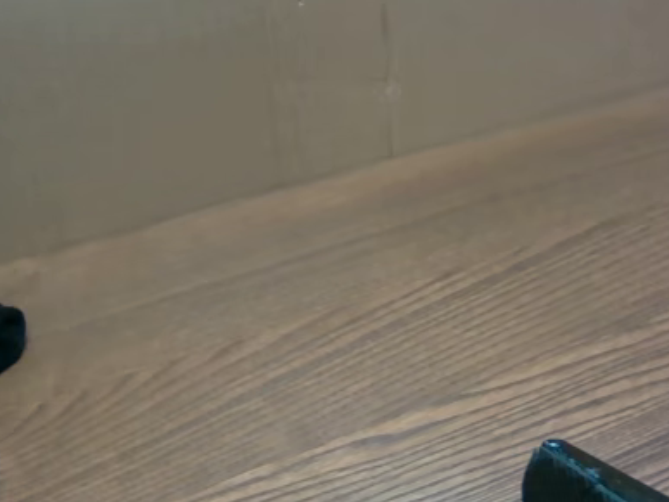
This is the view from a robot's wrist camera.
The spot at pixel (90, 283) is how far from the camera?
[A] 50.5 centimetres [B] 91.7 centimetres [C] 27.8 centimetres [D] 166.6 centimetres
A

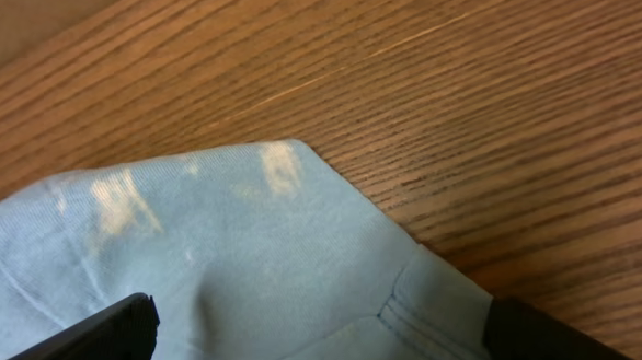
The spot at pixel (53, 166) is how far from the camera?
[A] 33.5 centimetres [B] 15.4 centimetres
B

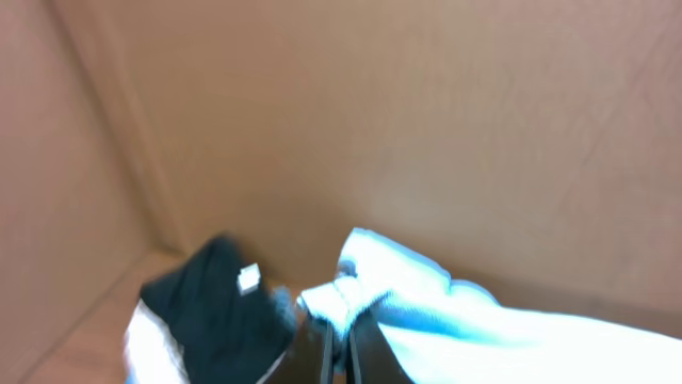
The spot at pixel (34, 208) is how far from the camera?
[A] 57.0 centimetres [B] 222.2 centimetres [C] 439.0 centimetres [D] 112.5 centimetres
A

